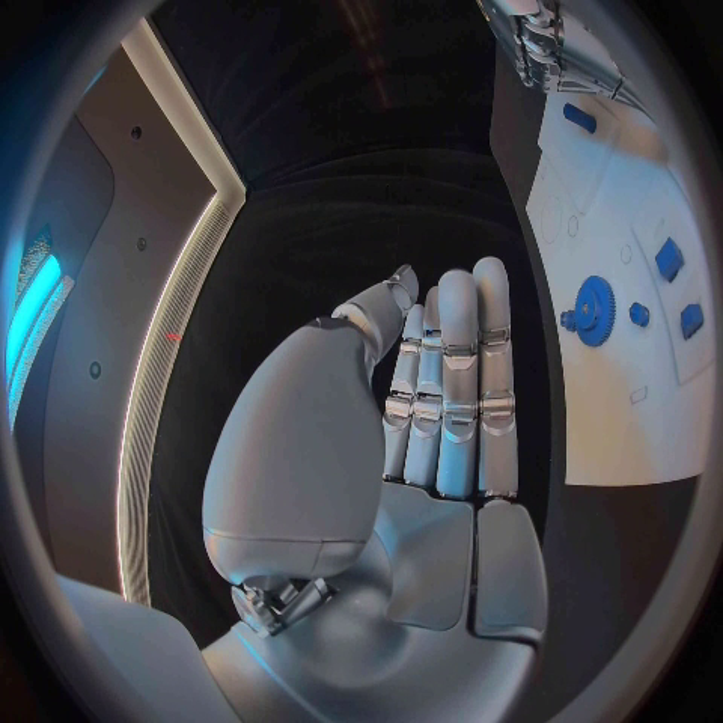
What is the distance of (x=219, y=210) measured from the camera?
119.9cm

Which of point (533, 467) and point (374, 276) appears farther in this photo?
point (374, 276)

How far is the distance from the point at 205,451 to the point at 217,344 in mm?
420

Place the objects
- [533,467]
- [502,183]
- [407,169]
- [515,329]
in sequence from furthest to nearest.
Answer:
[407,169]
[502,183]
[515,329]
[533,467]

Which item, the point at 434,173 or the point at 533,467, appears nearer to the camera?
the point at 533,467

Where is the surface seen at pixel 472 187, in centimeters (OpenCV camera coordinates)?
(49.8, -64.6, 73.0)

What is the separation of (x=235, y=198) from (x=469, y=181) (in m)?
1.752

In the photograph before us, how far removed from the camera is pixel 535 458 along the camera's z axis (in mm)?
392

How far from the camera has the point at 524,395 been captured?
458 millimetres

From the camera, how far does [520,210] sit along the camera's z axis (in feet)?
1.033

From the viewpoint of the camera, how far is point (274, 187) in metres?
1.260

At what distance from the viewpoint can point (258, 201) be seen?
1.270m

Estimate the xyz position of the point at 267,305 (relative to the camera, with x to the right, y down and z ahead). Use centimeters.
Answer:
(-43.0, -20.3, 83.2)

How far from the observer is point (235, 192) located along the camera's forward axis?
1.321 meters

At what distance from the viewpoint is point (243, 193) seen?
1378 mm

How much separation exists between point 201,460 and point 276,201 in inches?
52.19

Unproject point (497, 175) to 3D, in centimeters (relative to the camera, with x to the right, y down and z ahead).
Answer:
(66.6, -74.5, 71.9)

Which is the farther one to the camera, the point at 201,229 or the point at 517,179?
the point at 201,229

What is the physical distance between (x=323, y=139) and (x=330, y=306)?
109.6cm

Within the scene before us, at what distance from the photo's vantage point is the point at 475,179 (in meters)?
0.741

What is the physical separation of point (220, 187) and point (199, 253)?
0.571m

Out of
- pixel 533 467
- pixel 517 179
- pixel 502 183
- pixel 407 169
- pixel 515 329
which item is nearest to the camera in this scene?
pixel 517 179

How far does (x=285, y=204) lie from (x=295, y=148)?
17.30 inches
